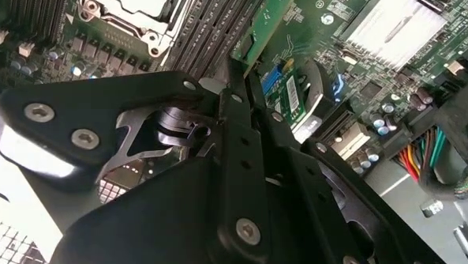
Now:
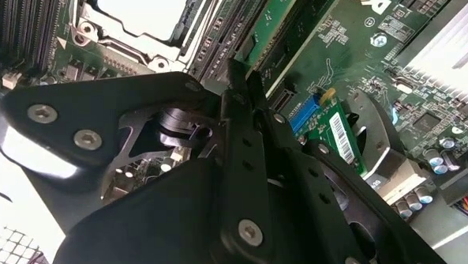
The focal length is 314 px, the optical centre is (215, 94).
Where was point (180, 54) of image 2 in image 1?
[168, 28]
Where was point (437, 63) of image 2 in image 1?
[374, 39]
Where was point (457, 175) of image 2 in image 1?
[395, 134]
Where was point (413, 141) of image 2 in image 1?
[361, 107]
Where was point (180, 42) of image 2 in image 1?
[168, 18]
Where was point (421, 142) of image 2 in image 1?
[367, 108]
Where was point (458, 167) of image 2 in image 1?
[396, 127]
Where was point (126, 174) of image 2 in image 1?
hidden
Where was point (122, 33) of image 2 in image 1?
[121, 10]
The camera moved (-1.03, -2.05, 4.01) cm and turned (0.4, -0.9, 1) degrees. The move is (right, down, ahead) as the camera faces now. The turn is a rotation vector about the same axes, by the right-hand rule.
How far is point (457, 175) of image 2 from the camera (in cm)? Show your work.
Match in image 1: (395, 134)
Lens distortion: small
With the camera's turn undone = (395, 134) rotated by (-0.4, 0.9, -1) degrees = (402, 133)
Shift in x = 402 - 457 = -55 px
Pixels from centre = 402 - 215 = 187 px
Depth = (focal length * move right - pixels from centre * move ahead) / shift = (314 * (-1.03) - 187 * 4.01) / (-55) = (-323.42 - 749.87) / (-55) = -1073.29 / (-55) = 19.5 cm
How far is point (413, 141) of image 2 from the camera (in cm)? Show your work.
Match in image 1: (361, 107)
Lens distortion: small
With the camera's turn undone = (361, 107) rotated by (-0.4, 0.9, -1) degrees = (367, 107)
Shift in x = 367 - 413 = -46 px
Pixels from centre = 367 - 215 = 152 px
Depth = (focal length * move right - pixels from centre * move ahead) / shift = (314 * (-1.03) - 152 * 4.01) / (-46) = (-323.42 - 609.52) / (-46) = -932.94 / (-46) = 20.3 cm
